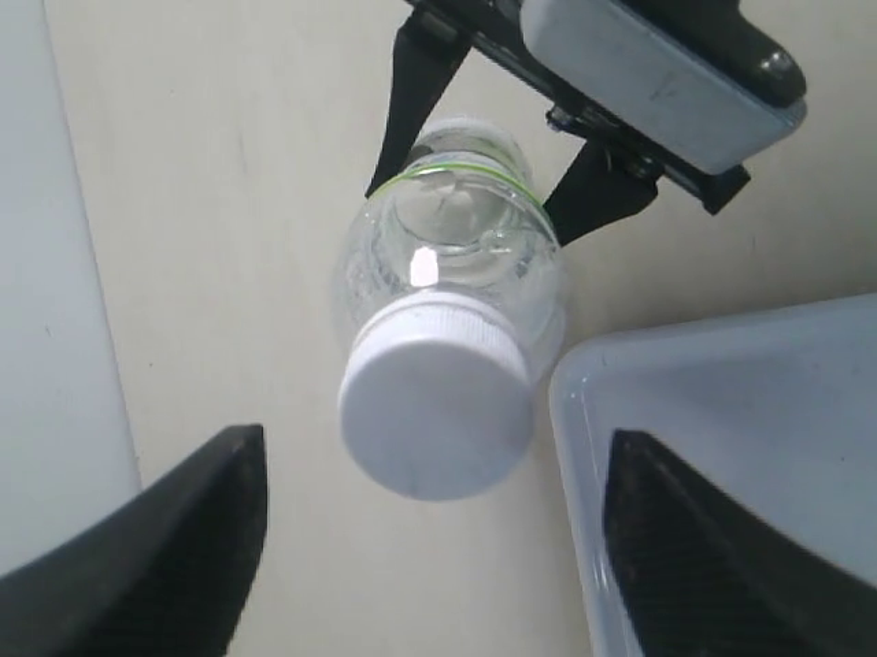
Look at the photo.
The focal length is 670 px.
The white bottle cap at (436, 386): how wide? 36 mm
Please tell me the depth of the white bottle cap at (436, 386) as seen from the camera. 123 mm
